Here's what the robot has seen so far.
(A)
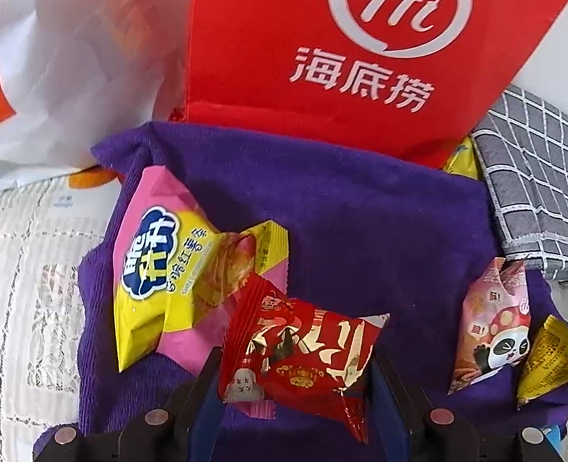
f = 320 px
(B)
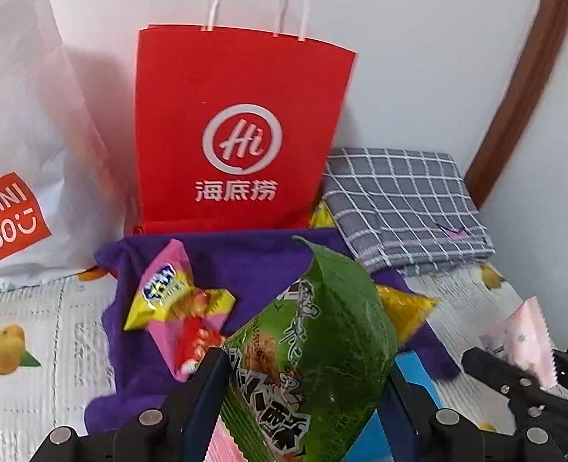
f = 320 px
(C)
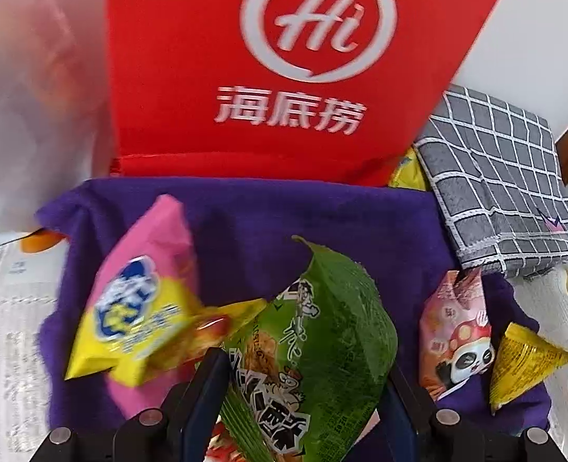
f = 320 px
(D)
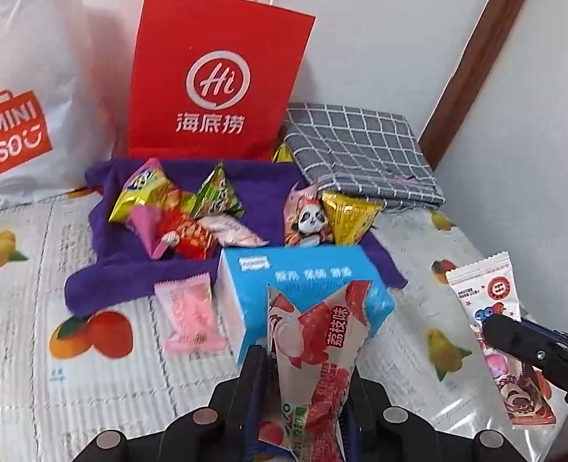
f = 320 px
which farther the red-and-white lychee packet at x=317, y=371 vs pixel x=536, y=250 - Pixel x=536, y=250
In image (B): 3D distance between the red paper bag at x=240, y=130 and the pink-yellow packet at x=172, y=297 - 18 centimeters
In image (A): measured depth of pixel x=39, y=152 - 17 centimeters
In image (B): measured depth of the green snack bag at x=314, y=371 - 9 centimeters
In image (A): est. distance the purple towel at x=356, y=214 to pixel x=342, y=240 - 3 centimeters
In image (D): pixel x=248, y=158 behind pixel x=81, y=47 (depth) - 21 centimeters
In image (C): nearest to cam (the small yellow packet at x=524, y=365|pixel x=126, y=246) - Pixel x=126, y=246
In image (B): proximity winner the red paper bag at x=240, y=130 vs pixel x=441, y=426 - Pixel x=441, y=426
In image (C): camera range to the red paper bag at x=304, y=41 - 16 centimeters
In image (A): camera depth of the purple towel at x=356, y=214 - 24 centimeters
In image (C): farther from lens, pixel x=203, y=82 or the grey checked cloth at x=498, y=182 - The grey checked cloth at x=498, y=182
